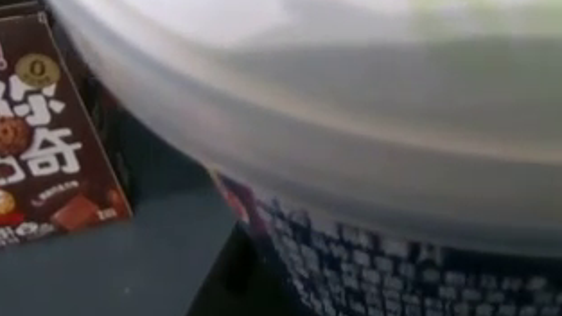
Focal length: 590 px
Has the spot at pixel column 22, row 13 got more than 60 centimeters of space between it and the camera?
No.
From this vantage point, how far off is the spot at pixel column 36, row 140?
36.7 centimeters.
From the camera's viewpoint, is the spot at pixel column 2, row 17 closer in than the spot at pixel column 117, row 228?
Yes.
